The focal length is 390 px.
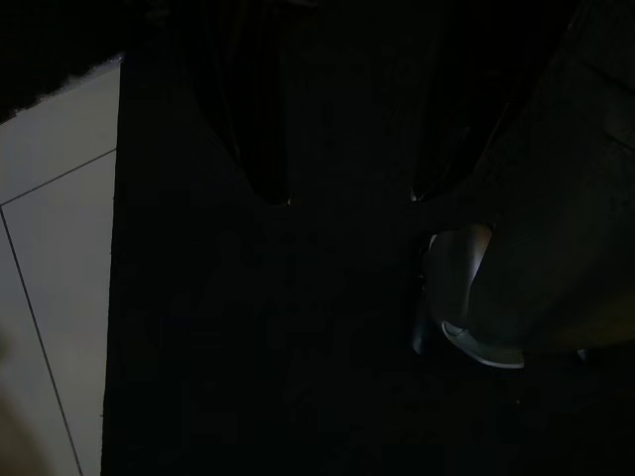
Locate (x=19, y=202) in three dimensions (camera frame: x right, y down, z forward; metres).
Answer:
(-0.536, -0.074, 0.690)

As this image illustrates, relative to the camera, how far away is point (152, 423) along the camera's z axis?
1.915ft

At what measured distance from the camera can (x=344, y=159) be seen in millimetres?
677

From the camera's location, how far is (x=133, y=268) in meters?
0.649

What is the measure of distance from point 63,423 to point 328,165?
22.97 inches

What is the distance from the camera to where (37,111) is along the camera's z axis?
0.740 meters

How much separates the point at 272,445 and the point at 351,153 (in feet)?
1.584

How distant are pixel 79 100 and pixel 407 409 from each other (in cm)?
80.5

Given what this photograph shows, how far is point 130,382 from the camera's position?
0.600 meters

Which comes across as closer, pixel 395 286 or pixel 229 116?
pixel 229 116

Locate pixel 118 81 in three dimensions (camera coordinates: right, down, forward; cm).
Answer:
(-39.1, -31.7, 75.4)

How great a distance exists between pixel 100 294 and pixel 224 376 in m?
0.252

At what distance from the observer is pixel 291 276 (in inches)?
24.76

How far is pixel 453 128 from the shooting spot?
0.258 ft

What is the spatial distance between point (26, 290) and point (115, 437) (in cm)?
29.1

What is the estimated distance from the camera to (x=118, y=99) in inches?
29.23

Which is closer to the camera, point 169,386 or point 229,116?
point 229,116

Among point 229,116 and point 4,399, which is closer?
point 229,116

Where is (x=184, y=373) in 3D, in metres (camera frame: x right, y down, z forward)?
(-0.209, 0.200, 0.601)

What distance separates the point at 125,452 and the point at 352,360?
14.35 inches

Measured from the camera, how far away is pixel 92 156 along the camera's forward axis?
713 millimetres
